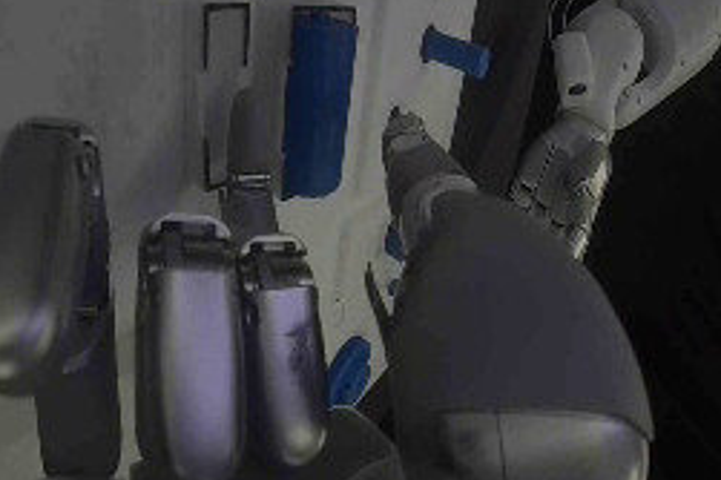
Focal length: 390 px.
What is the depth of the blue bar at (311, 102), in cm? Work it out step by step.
True size ≈ 2.6 cm
Endpoints: (286, 100), (349, 107)
Size in the image = √((349 - 286)² + (107 - 100)²) = 63 px
Depth = focal length · true size / size in the image = 390 · 2.6 / 63 = 16.1 cm
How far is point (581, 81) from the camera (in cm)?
32.7
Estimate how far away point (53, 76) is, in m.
0.095
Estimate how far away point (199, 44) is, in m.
0.131
